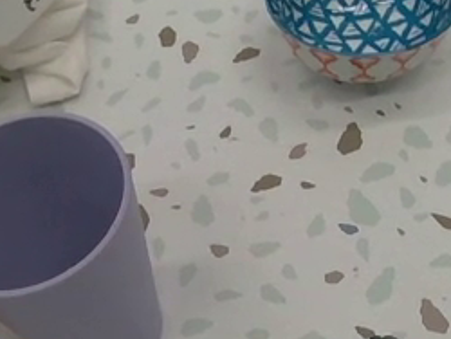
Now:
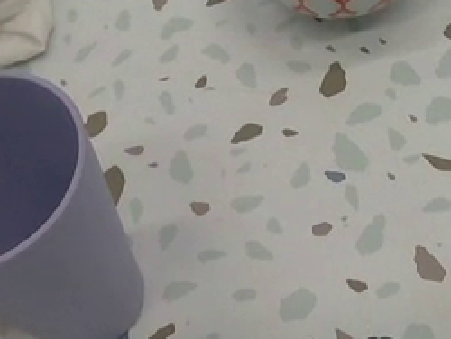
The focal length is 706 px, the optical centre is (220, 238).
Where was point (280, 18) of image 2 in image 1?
[302, 78]
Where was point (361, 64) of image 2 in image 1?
[377, 125]
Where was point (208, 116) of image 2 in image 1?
[230, 164]
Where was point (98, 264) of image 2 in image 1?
[129, 295]
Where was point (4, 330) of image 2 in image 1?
out of view
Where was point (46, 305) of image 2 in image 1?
[78, 331]
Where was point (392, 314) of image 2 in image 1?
out of view
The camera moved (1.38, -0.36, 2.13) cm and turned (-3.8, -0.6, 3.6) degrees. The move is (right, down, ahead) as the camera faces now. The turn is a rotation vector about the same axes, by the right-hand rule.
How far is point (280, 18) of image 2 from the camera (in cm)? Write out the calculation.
Match in image 1: (302, 78)
Lens distortion: small
Corrected for the turn = (302, 78) rotated by (3.8, 0.6, -3.6) degrees = (299, 23)
Parallax in x = 299 - 280 = 19 px
Pixels from centre = 299 - 220 = 79 px
Depth = (focal length * move right - pixels from centre * move ahead) / parallax = (706 * 1.38 - 79 * 2.13) / 19 = (974.28 - 168.27) / 19 = 806.01 / 19 = 42.4 cm
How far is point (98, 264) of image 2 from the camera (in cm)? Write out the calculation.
Match in image 1: (129, 295)
Lens distortion: small
Corrected for the turn = (129, 295) rotated by (3.8, 0.6, -3.6) degrees = (139, 253)
Parallax in x = 139 - 98 = 41 px
Pixels from centre = 139 - 220 = -81 px
Depth = (focal length * move right - pixels from centre * move ahead) / parallax = (706 * 1.38 - (-81) * 2.13) / 41 = (974.28 - (-172.53)) / 41 = 1146.81 / 41 = 28.0 cm
